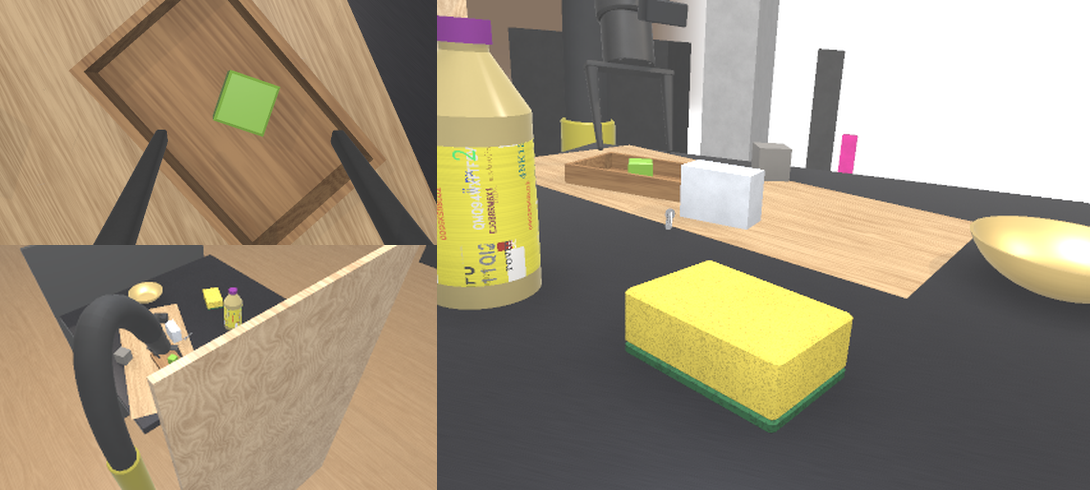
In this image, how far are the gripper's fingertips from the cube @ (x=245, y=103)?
1.7 cm

